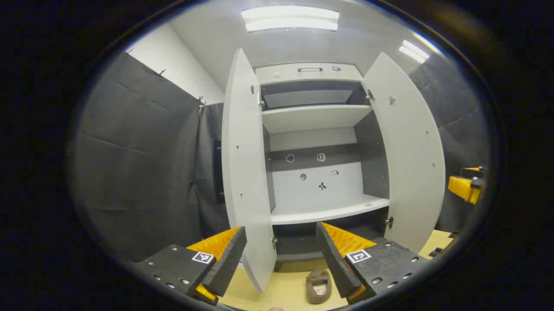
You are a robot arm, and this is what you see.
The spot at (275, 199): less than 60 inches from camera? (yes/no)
yes

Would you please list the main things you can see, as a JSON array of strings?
["open cabinet", "cabinet doors", "shelves", "gripper fingers", "ceiling lights", "dark curtains", "brown object on the floor"]

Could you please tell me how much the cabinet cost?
I'm afraid the photo can't show what the cabinet cost.

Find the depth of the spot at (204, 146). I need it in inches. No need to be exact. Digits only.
44

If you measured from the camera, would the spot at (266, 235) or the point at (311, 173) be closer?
spot at (266, 235)

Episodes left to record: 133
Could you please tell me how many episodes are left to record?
There are 133 episodes left to record.

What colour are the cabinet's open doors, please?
White or light grey

